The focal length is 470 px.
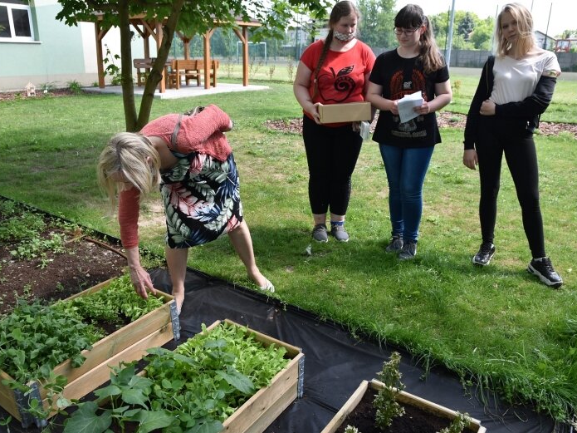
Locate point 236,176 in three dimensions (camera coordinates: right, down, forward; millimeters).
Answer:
(-298, -227, 2697)

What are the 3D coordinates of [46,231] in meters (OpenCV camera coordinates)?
(-1.94, 0.12, 3.77)

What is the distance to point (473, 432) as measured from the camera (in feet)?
5.63

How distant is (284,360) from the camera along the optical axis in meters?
2.00

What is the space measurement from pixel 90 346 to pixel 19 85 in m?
14.3

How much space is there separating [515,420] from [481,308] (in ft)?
2.83

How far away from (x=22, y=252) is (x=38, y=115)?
7.36m

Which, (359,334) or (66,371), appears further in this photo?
(359,334)

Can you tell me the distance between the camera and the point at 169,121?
2275 mm

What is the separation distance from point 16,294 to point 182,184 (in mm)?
1276

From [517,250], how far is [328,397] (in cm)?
217

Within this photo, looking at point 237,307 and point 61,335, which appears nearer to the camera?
point 61,335

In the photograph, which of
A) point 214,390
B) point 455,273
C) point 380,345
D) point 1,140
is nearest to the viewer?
point 214,390

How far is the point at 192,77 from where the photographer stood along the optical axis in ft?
50.9

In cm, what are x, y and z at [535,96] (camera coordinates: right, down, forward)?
(142, -69, 274)

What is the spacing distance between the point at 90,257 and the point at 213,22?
2.66 metres

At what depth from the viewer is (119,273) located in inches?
126

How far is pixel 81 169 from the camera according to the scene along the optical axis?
5.74 m

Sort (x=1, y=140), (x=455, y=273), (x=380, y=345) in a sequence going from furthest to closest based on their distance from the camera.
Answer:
(x=1, y=140), (x=455, y=273), (x=380, y=345)

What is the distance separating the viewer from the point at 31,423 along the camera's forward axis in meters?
1.92

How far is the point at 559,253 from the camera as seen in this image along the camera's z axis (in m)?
3.54

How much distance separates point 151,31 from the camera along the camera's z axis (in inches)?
499

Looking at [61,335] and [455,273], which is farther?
[455,273]
